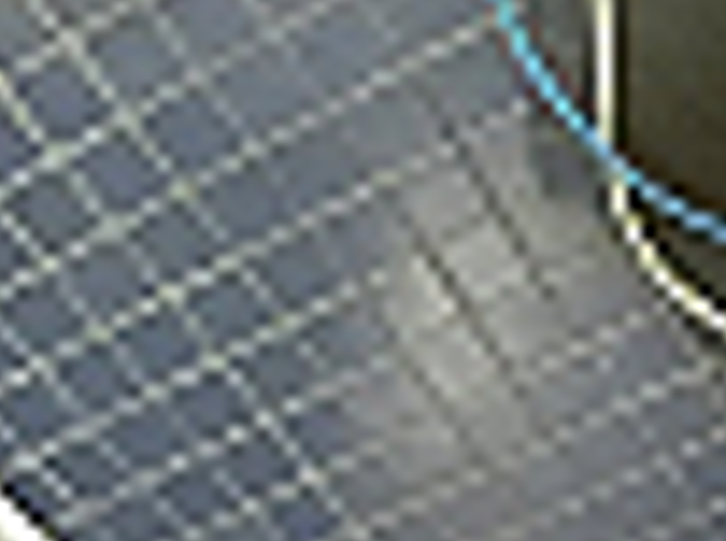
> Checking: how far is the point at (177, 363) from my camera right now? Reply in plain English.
Relative to the camera, the point at (177, 363) sits at a depth of 0.817 m.
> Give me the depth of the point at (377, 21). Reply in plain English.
The picture puts the point at (377, 21) at a depth of 0.709 m.
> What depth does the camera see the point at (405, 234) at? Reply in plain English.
The distance from the camera to the point at (405, 234) is 0.759 m.
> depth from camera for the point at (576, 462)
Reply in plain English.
Seen from the camera, the point at (576, 462) lies at a depth of 0.807 m.
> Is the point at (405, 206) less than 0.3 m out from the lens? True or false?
False
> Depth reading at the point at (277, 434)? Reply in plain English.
Along the camera's viewing axis, the point at (277, 434) is 0.830 m out.
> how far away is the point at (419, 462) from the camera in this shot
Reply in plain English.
Judging by eye, the point at (419, 462) is 0.823 m from the camera.
